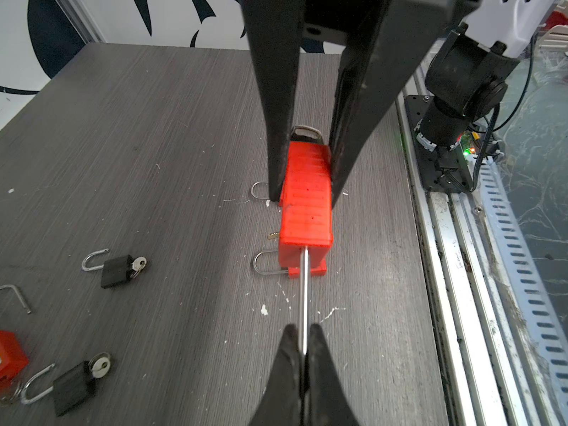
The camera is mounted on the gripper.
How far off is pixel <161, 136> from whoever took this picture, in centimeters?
43.0
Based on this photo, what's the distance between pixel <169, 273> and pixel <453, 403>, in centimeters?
33.9
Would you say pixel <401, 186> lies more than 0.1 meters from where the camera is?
yes
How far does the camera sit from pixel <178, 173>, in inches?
15.2
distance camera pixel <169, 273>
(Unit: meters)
0.312
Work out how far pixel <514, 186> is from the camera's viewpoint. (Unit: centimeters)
32.7
